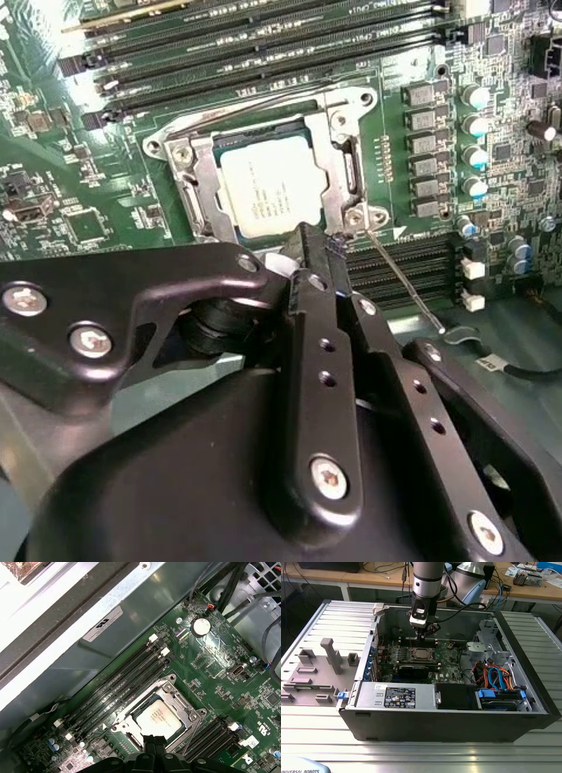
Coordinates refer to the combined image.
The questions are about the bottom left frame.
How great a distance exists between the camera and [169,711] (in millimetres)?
216

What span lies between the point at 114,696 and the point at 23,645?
15.4 centimetres

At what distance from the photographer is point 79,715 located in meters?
0.23

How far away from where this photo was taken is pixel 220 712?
0.22m

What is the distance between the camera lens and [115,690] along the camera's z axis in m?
0.23

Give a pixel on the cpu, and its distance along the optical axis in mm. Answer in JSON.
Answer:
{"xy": [158, 717], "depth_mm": 216}

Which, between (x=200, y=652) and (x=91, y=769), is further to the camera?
(x=200, y=652)

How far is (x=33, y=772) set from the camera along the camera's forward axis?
21.1cm

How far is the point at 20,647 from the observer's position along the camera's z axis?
0.08 metres

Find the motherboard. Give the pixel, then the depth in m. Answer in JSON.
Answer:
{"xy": [218, 678], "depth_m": 0.223}

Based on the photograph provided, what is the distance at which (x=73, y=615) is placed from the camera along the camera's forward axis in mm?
80

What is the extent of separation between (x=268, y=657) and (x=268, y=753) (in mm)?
118

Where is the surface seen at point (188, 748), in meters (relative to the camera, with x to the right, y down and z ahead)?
(0.058, 0.097, 0.220)

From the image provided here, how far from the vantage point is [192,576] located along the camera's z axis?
181 millimetres

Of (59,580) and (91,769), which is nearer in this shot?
(91,769)

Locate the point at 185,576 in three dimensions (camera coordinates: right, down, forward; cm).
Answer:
(4.0, -8.0, 16.3)

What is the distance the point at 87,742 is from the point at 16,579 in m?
0.24

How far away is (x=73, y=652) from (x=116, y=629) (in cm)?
4.2

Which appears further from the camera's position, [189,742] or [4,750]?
[189,742]
